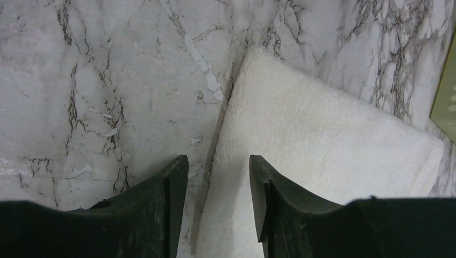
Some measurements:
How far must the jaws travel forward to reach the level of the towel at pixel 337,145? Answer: Something like 0.037 metres.
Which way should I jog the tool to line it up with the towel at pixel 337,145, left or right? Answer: The answer is right.
